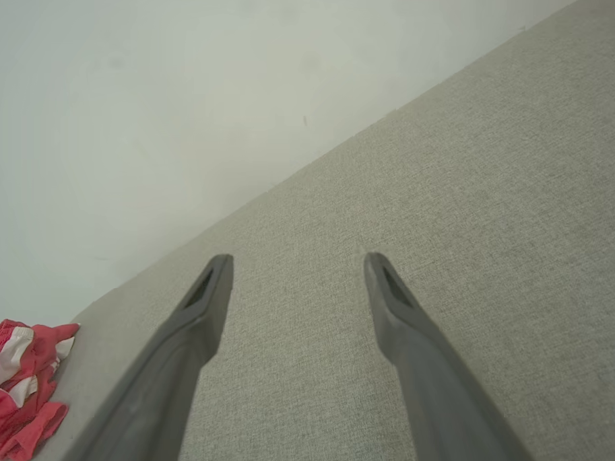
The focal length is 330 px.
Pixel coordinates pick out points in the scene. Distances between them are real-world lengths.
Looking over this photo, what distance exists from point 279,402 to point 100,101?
535mm

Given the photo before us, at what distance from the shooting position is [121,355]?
13.91 inches

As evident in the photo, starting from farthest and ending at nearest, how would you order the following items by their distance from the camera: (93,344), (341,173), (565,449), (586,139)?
(93,344) → (341,173) → (586,139) → (565,449)

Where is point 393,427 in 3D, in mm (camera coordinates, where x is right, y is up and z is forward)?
(42, -97, 163)

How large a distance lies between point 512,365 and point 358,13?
0.462 m

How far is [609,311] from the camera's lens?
14.1 cm

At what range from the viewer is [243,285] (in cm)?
30.1

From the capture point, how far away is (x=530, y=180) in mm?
201

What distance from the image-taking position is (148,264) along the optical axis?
2.421ft

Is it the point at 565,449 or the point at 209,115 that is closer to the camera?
the point at 565,449

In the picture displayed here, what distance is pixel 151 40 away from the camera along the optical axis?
1.507 ft

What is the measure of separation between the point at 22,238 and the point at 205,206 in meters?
0.419

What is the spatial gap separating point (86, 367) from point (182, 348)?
42.0 centimetres

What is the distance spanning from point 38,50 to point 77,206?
0.282 metres

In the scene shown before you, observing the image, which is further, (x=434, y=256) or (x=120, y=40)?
(x=120, y=40)

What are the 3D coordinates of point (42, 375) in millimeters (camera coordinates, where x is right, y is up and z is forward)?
(-334, -184, 408)

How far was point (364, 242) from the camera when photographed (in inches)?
9.76

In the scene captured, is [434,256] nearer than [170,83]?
Yes

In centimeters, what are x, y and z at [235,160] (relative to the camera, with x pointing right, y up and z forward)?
(-12.7, 12.3, 57.9)

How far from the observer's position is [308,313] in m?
0.234

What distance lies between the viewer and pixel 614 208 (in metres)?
0.164

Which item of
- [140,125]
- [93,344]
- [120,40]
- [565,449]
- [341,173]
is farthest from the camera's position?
[140,125]

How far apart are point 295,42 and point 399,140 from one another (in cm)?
25.4
